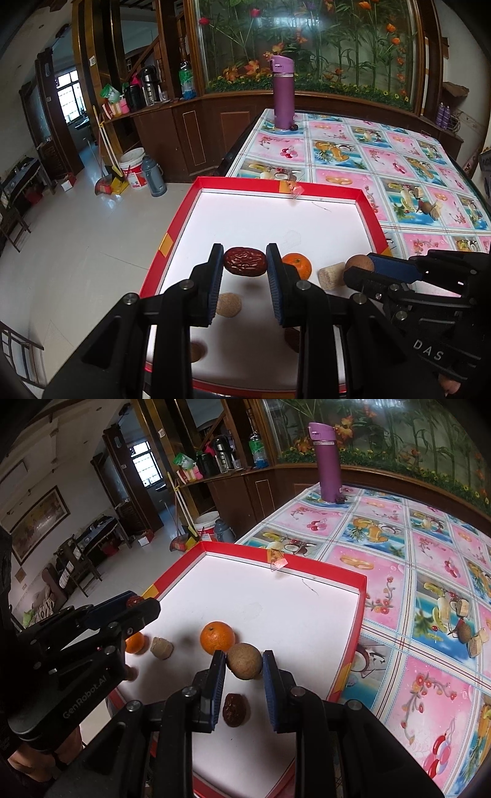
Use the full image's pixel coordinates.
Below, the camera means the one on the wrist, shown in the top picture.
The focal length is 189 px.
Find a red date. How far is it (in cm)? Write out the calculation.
Pixel: (244, 262)
Endpoints: (243, 276), (247, 247)
Span in the image = √((247 − 243)² + (276 − 247)²) = 29 px
Physical span ≈ 1.8 cm
Depth = focal length × physical span ÷ span in the image = 189 × 1.8 ÷ 29 = 11.7 cm
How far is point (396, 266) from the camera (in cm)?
10.6
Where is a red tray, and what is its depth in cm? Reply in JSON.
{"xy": [278, 185], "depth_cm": 27.0}
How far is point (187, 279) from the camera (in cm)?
8.0
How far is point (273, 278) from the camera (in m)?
0.09
